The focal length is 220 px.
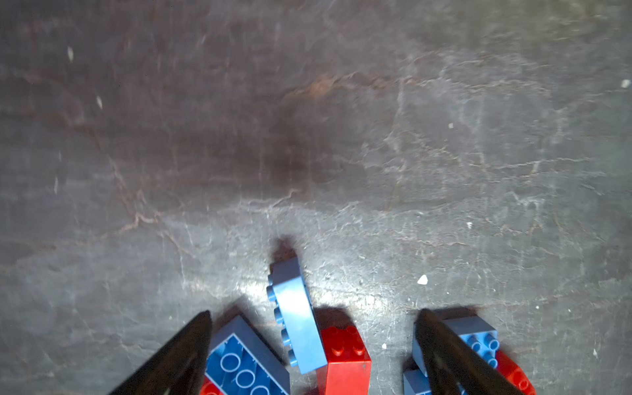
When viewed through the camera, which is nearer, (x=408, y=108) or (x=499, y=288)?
(x=408, y=108)

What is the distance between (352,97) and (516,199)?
16.8 cm

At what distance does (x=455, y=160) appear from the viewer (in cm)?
18.1

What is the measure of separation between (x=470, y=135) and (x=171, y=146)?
0.227 m

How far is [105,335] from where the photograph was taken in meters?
0.160

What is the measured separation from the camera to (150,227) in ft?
0.509

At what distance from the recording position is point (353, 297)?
0.603ft

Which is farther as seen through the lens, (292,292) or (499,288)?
(499,288)

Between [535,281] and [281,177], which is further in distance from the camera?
[535,281]

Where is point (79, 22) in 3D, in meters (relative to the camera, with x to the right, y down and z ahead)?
(-0.143, -0.099, 0.135)

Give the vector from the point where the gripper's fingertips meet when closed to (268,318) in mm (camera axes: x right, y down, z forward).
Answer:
(-35, 40, 82)

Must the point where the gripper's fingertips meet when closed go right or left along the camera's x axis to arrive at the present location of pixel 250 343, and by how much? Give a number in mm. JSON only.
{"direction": "left", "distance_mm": 44}

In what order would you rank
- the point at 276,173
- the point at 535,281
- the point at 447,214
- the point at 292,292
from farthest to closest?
the point at 535,281
the point at 447,214
the point at 276,173
the point at 292,292

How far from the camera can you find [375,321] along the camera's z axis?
18.9 centimetres

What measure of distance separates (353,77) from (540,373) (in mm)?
324

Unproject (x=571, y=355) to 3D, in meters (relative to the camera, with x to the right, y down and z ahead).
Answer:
(0.263, 0.151, 0.226)

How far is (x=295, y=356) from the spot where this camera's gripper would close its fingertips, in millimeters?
76

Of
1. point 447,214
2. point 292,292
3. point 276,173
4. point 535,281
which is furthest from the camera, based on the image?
point 535,281

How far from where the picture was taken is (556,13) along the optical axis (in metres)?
0.178

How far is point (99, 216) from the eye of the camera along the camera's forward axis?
15.0 centimetres

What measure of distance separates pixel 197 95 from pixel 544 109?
276 mm

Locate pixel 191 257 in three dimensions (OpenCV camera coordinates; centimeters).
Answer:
(-8.9, 4.2, 16.2)

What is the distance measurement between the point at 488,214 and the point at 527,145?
0.208ft

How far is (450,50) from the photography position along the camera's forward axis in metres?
0.170

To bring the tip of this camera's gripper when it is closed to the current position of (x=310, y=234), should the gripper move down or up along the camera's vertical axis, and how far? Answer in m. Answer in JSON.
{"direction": "up", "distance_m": 0.023}

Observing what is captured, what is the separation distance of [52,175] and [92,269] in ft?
0.205

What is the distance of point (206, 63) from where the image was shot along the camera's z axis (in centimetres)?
14.8
